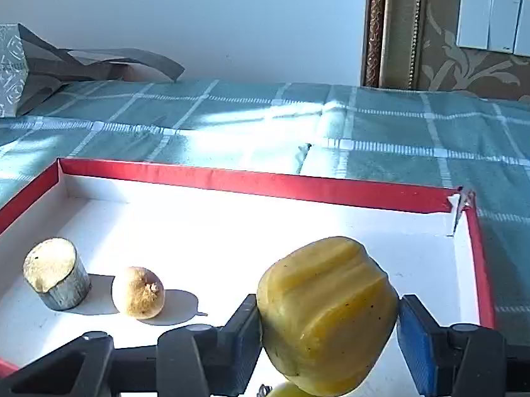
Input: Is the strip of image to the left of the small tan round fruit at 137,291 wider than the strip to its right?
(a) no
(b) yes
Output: a
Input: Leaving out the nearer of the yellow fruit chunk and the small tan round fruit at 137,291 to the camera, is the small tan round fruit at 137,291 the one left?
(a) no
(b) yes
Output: b
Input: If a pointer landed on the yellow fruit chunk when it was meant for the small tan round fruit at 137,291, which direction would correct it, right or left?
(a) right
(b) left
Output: b
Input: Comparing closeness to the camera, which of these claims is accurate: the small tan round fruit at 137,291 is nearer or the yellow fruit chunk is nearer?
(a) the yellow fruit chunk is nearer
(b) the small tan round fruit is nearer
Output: a
